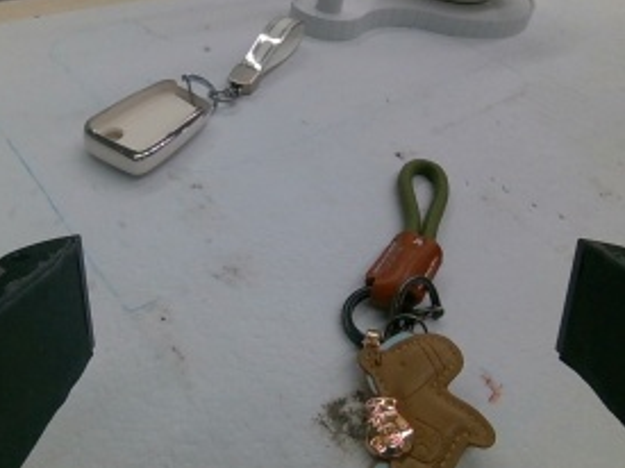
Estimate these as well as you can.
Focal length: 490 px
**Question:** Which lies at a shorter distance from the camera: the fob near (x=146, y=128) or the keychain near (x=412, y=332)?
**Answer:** the keychain

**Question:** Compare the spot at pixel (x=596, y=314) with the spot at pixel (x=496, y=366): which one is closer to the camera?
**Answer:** the spot at pixel (x=596, y=314)

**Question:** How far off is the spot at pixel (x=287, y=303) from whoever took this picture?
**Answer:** 19.1 centimetres

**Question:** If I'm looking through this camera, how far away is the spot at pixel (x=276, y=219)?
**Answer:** 22.3 centimetres

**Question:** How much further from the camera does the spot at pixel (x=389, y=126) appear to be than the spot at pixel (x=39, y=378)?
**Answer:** 22.4 centimetres

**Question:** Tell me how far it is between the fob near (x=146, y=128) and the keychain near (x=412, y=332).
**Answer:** 15.5 centimetres

